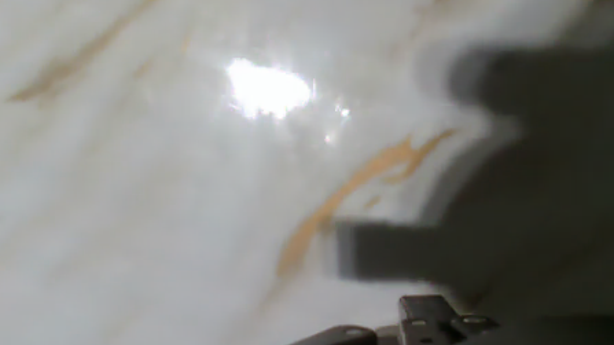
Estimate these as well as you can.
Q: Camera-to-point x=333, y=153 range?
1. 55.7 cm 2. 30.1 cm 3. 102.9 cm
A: 2
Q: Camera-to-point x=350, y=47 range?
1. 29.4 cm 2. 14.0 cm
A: 1
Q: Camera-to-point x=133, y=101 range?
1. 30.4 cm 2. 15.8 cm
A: 1
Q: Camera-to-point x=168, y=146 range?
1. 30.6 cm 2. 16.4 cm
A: 1
